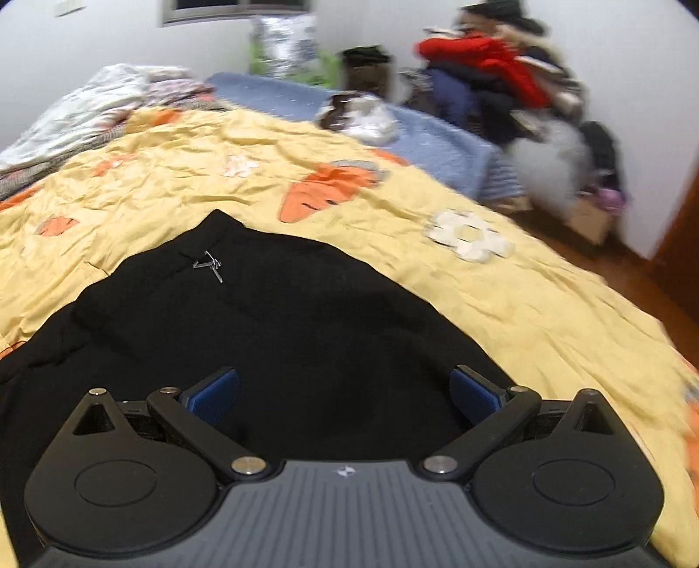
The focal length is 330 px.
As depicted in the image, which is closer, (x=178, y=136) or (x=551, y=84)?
(x=178, y=136)

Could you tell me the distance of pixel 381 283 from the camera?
0.837ft

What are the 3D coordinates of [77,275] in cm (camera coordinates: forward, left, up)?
(24.3, 26.9, 2.0)

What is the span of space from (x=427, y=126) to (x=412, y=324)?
2.009 ft

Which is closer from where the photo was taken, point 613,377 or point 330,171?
point 613,377

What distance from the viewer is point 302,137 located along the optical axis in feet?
1.627

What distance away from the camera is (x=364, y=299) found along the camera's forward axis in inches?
9.50

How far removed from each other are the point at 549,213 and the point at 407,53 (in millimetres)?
1652

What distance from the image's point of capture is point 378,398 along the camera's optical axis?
0.184 metres

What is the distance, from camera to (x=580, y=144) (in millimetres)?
1190

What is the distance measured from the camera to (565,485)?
43 mm

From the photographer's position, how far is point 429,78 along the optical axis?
4.172 feet

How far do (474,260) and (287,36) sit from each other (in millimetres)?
2140

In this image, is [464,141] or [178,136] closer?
[178,136]

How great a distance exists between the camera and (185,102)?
29.79 inches

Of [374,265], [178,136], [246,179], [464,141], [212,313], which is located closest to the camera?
[212,313]

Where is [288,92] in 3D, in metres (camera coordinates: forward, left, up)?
(0.844, 0.174, 0.622)

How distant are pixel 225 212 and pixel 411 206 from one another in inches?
8.24

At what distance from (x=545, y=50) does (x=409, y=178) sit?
1.729 metres

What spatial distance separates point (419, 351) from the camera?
0.209 m

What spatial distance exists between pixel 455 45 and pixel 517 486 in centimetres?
173.9

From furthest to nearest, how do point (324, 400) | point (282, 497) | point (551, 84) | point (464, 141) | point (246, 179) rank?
point (551, 84)
point (464, 141)
point (246, 179)
point (324, 400)
point (282, 497)

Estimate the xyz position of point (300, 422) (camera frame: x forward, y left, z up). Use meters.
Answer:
(0.168, 0.025, -0.069)
